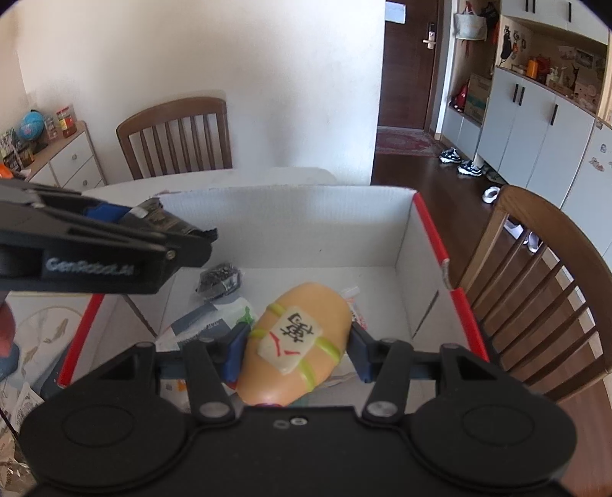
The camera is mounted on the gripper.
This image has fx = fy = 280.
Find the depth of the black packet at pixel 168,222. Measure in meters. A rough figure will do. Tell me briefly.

The depth of the black packet at pixel 168,222 is 0.16 m.

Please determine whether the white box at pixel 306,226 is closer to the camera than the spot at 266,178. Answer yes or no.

yes

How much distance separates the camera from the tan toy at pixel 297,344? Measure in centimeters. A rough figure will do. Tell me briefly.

Along the camera's viewing axis, the tan toy at pixel 297,344 is 11 cm out.

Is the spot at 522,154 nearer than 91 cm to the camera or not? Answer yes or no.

no

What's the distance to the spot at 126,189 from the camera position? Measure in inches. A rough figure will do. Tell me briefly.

Seen from the camera, the spot at 126,189 lies at a depth of 19 in.

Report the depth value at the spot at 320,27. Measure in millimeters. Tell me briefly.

Looking through the camera, the spot at 320,27 is about 761 mm away.

